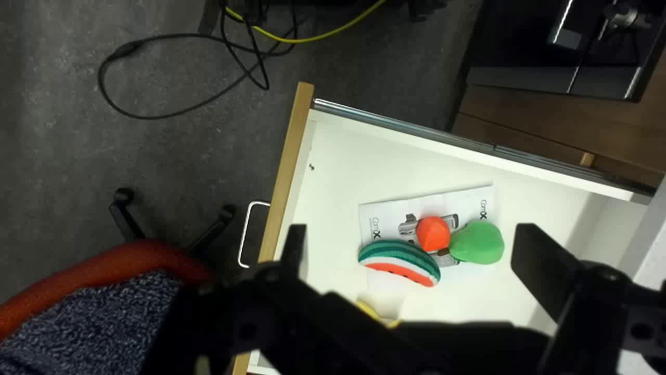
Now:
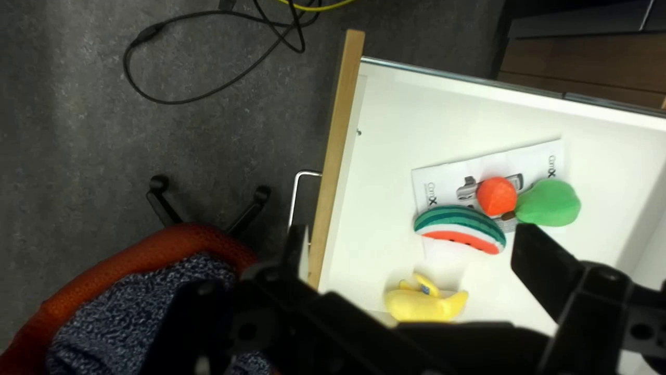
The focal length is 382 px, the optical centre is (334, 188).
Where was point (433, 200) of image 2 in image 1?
[377, 233]
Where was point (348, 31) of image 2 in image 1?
[299, 83]
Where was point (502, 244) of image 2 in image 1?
[436, 277]
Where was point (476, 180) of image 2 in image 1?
[416, 217]
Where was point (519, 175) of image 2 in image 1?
[455, 215]
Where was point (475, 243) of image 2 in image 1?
[412, 276]
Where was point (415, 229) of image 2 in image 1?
[359, 260]
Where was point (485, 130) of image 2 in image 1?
[425, 173]
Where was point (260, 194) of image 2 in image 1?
[225, 213]
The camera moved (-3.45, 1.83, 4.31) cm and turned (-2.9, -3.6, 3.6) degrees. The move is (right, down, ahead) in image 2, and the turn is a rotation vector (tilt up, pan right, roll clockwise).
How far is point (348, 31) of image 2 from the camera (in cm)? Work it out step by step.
Same point in image 1: (299, 83)
Lens distortion: small
Corrected for the turn = (299, 83) rotated by (2.9, 3.6, -3.6) degrees = (316, 64)
Disparity in y = 64 - 31 = 33 px
Pixels from centre = 64 - 188 = -124 px
Depth = (focal length * move down - pixels from centre * move ahead) / disparity = (382 * 1.83 - (-124) * 4.31) / 33 = (699.06 - (-534.44)) / 33 = 1233.5 / 33 = 37.4 cm
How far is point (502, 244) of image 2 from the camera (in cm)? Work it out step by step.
Same point in image 1: (436, 277)
Lens distortion: small
Corrected for the turn = (436, 277) rotated by (2.9, 3.6, -3.6) degrees = (466, 251)
Disparity in x = 466 - 502 = -36 px
Pixels from centre = 466 - 334 = 132 px
Depth = (focal length * move right - pixels from centre * move ahead) / disparity = (382 * (-3.45) - 132 * 4.31) / (-36) = (-1317.9 - 568.92) / (-36) = -1886.82 / (-36) = 52.4 cm
